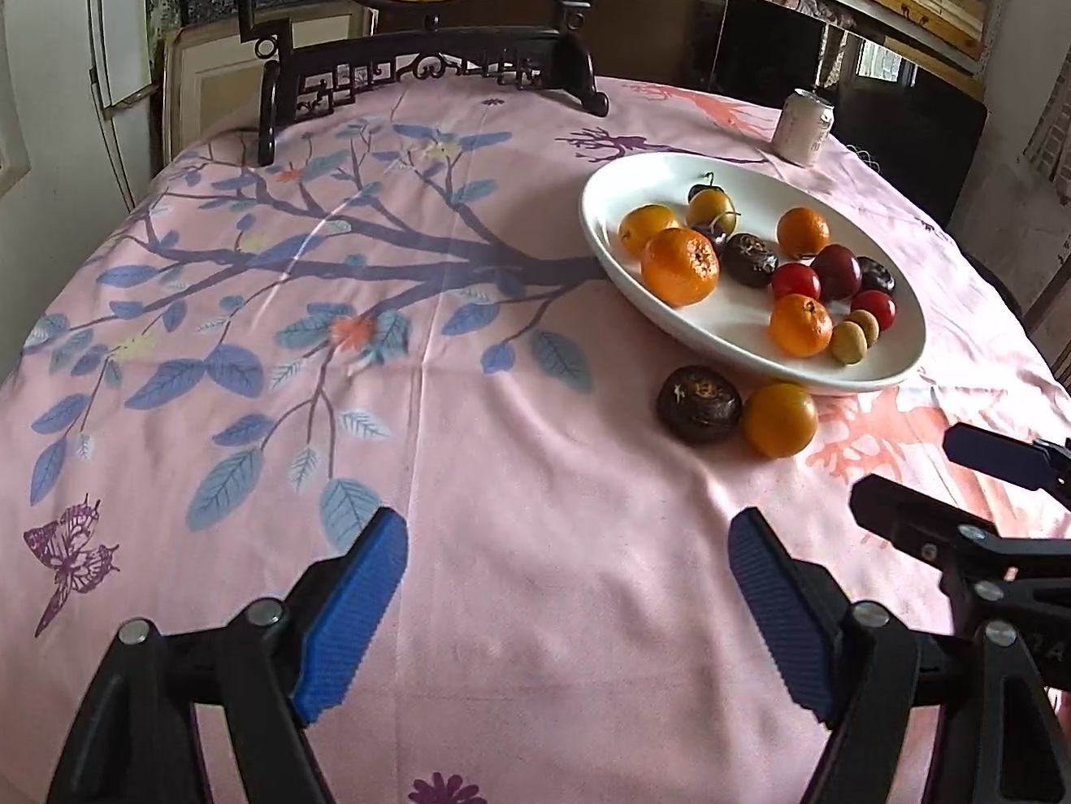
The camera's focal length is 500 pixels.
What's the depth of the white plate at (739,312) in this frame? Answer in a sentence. The z-distance from the camera to the white plate at (739,312) is 29.0 centimetres.
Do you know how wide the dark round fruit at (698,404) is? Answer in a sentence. A grasp on the dark round fruit at (698,404) requires a jaw opening of about 3.9 centimetres.
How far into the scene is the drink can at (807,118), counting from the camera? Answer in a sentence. Seen from the camera, the drink can at (807,118) lies at a depth of 48.3 centimetres.
